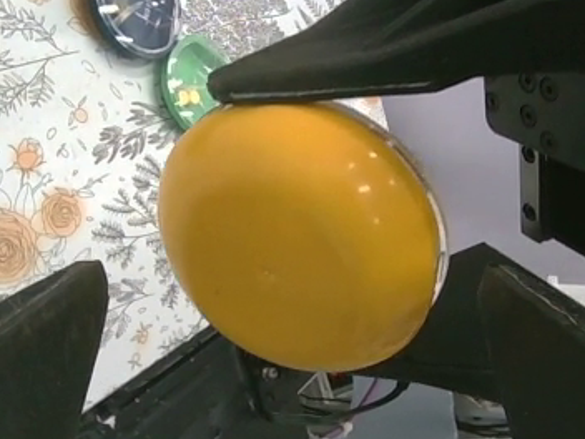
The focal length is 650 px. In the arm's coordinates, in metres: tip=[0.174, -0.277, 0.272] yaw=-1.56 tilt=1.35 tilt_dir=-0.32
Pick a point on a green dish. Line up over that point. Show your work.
Green dish: at (196, 57)
Spot straight below the gripper: (225, 287)
Error right in the picture ~ 0.188 m, ignoring height (the point only appears left of the landing spot because of the viewpoint)
Error up in the picture ~ 0.213 m
Picture right, in the arm's axes = (cos(yaw), sin(yaw)) = (cos(-1.56), sin(-1.56)) = (0.011, -1.000)
Picture up, in the arm's axes = (-sin(yaw), cos(yaw)) = (1.000, 0.011)
Move = error right * picture right + error up * picture up = 0.188 * (0.011, -1.000) + 0.213 * (1.000, 0.011) = (0.215, -0.186) m
New position = tip + move = (0.174, -0.277) + (0.215, -0.186) = (0.389, -0.463) m
Distance to move = sqrt(0.215**2 + (-0.186)**2) = 0.284 m
Lined up to begin with (within 0.02 m)? 0.284 >= 0.02, so no
